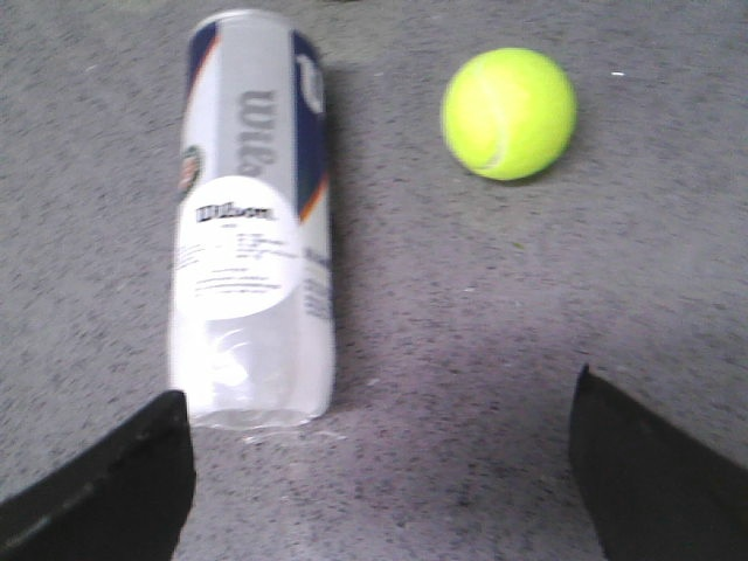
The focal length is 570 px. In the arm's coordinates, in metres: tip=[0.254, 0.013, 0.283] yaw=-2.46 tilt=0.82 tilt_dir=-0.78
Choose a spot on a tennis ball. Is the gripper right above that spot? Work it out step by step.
Tennis ball: pixel (510, 102)
Going straight down, the gripper lands at: (428, 496)
Error right in the picture ~ 0.053 m
Error up in the picture ~ 0.172 m
Picture right, in the arm's axes = (cos(yaw), sin(yaw)) = (cos(-2.46), sin(-2.46)) = (-0.777, -0.630)
Picture up, in the arm's axes = (-sin(yaw), cos(yaw)) = (0.630, -0.777)
Move = error right * picture right + error up * picture up = 0.053 * (-0.777, -0.630) + 0.172 * (0.630, -0.777) = (0.067, -0.167) m
New position = tip + move = (0.254, 0.013) + (0.067, -0.167) = (0.321, -0.154) m
Length of the move = sqrt(0.067**2 + (-0.167)**2) = 0.180 m
Lined up (within 0.02 m)? 0.180 >= 0.02, so no
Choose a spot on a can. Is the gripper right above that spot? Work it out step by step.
Can: pixel (250, 321)
Going straight down, the gripper lands at: (428, 496)
Error right in the picture ~ -0.066 m
Error up in the picture ~ 0.064 m
Picture right, in the arm's axes = (cos(yaw), sin(yaw)) = (cos(-2.46), sin(-2.46)) = (-0.777, -0.630)
Picture up, in the arm's axes = (-sin(yaw), cos(yaw)) = (0.630, -0.777)
Move = error right * picture right + error up * picture up = -0.066 * (-0.777, -0.630) + 0.064 * (0.630, -0.777) = (0.092, -0.008) m
New position = tip + move = (0.254, 0.013) + (0.092, -0.008) = (0.346, 0.005) m
Length of the move = sqrt(0.092**2 + (-0.008)**2) = 0.092 m
Lined up (within 0.02 m)? 0.092 >= 0.02, so no
